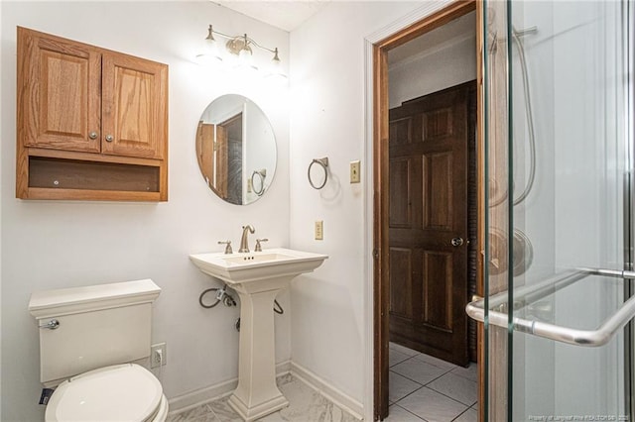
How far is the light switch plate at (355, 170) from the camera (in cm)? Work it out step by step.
Endpoints: (355, 160), (355, 183)
Actual span ≈ 13.7 cm
Apparent span = 183 - 160 = 23 px
Focal length ≈ 330 px
Depth = focal length · actual span / apparent span = 330 · 13.7 / 23 = 196.6 cm
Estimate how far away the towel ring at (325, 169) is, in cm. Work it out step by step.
Endpoints: (317, 158), (317, 190)
Actual span ≈ 21.0 cm
Apparent span = 190 - 158 = 32 px
Depth = focal length · actual span / apparent span = 330 · 21.0 / 32 = 216.6 cm
